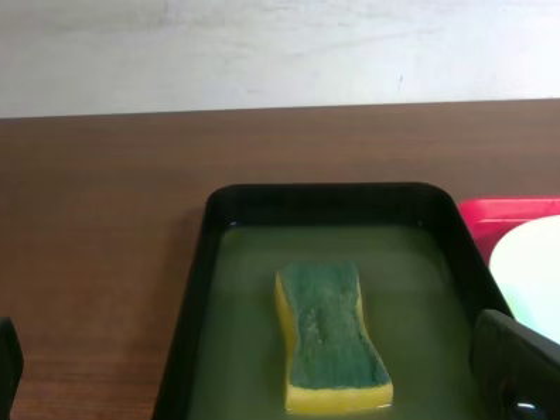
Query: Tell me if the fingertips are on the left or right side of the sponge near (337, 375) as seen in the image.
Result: left
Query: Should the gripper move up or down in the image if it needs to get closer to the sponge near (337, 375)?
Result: down
